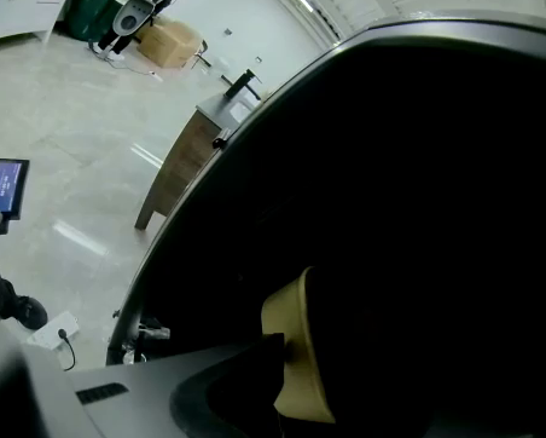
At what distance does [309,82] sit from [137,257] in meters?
1.184

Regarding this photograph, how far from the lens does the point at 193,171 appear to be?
783mm

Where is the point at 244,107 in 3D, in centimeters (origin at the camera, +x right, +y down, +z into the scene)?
(-18.5, -67.5, 104.8)

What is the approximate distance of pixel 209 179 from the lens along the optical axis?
10.0 cm

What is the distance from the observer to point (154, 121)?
5.234 ft

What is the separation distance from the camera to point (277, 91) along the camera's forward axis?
0.084m

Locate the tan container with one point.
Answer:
(296, 344)

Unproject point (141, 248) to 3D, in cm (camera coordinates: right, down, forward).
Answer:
(-76.8, 15.1, 97.0)

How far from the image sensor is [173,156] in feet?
2.353

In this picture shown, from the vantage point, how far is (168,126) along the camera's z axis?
1721 mm

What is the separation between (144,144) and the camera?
137.1 cm

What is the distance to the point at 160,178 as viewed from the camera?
0.789m
